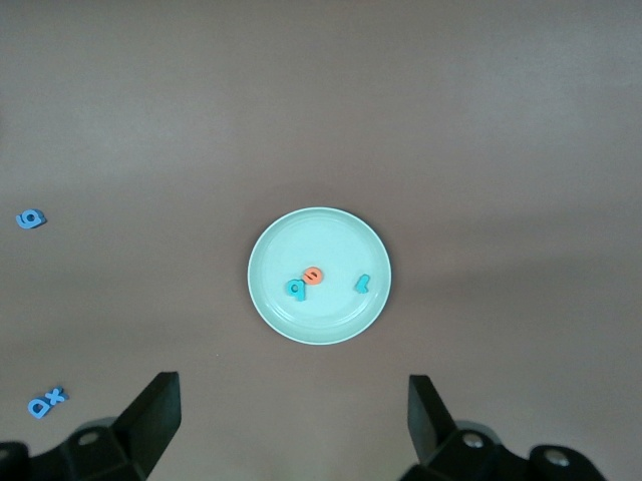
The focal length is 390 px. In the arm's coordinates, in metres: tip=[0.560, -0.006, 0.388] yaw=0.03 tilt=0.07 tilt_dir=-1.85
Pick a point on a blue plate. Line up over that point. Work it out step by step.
Blue plate: pixel (328, 239)
Going straight down, the gripper lands at: (318, 235)
Error right in the picture: about 0.014 m
Error up in the picture: about -0.007 m
Picture right, in the arm's axes = (cos(yaw), sin(yaw)) = (cos(0.03), sin(0.03)) = (1.000, 0.030)
Picture up, in the arm's axes = (-sin(yaw), cos(yaw)) = (-0.030, 1.000)
Move = error right * picture right + error up * picture up = 0.014 * (1.000, 0.030) + (-0.007) * (-0.030, 1.000) = (0.014, -0.007) m
Goal = tip + move = (0.560, -0.006) + (0.014, -0.007) = (0.574, -0.013) m
Length of the move = sqrt(0.014^2 + (-0.007)^2) = 0.016 m
Lined up already (within 0.02 m)? 0.016 < 0.02, so yes
